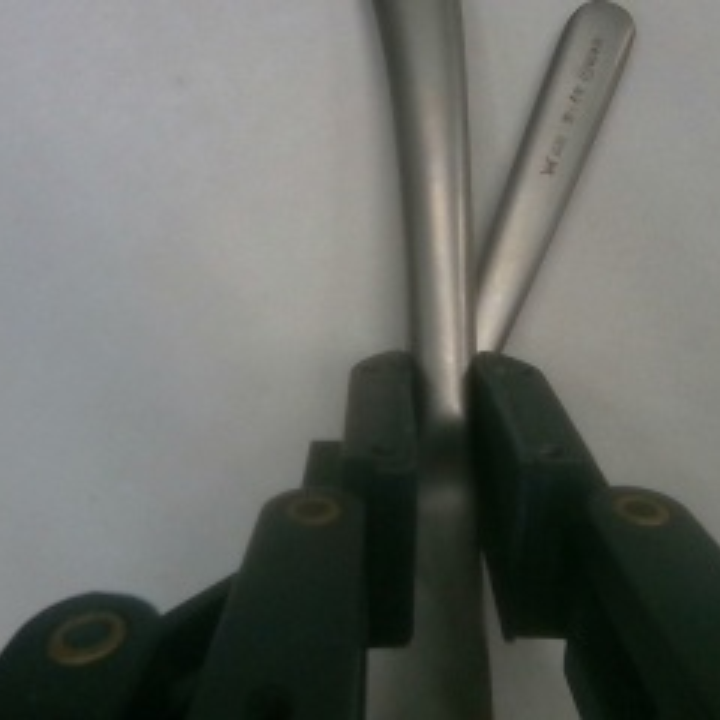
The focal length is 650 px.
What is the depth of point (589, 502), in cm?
6.9
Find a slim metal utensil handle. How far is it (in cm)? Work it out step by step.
Position in the image: (592, 46)
Edge pixels: (515, 164), (570, 186)
Size in the image = sqrt((570 - 515)**2 + (186 - 164)**2) = 59 px
Real size ~ 1.1 cm
Depth = focal length * real size / size in the image = 650 * 1.1 / 59 = 12.1 cm
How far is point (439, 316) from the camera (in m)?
0.095
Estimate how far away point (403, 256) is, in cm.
11.4
